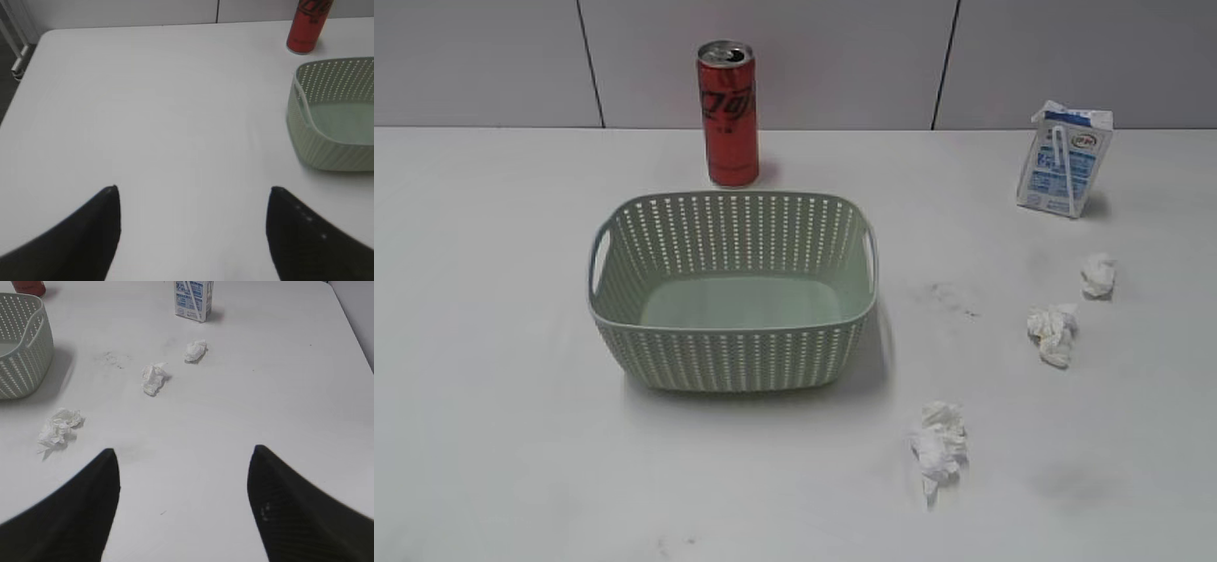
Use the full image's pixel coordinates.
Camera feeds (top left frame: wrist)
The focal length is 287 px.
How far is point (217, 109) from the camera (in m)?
0.514
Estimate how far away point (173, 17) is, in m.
0.666
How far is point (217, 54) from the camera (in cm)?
60.4
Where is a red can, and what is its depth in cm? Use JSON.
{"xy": [307, 26], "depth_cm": 57.4}
